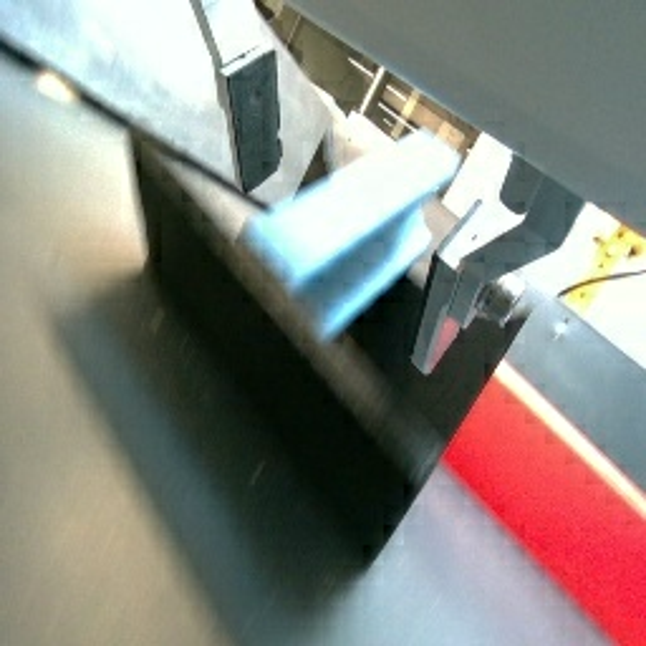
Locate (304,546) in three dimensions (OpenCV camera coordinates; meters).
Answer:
(-0.003, 0.044, 0.103)

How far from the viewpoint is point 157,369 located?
11.6 cm

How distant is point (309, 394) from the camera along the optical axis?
10.3cm

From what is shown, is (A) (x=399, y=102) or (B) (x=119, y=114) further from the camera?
(A) (x=399, y=102)

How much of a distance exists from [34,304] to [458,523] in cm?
17.4

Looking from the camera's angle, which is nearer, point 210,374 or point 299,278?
point 299,278

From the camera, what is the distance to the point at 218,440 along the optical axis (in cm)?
11.1

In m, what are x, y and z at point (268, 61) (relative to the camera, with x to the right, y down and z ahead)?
(-0.019, -0.080, 0.160)

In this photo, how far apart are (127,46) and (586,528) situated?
0.387m

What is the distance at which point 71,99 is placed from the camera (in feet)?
0.860

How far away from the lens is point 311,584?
9.5cm

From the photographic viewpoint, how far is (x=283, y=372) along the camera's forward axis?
0.108 m

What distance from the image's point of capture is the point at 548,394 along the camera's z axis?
523 mm

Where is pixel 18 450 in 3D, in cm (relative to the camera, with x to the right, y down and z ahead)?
(-5.5, 1.8, 7.2)

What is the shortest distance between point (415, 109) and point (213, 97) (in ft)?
4.452

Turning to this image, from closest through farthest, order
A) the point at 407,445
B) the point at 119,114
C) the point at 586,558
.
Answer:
the point at 407,445 → the point at 586,558 → the point at 119,114

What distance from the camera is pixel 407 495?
89mm

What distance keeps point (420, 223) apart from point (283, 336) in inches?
4.24

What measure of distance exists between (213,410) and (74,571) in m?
0.057

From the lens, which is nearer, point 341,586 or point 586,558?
point 341,586

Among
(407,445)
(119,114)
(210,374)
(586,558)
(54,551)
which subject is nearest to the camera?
(54,551)

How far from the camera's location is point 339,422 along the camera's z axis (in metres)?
0.097

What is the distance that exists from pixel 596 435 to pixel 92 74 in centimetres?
61.1
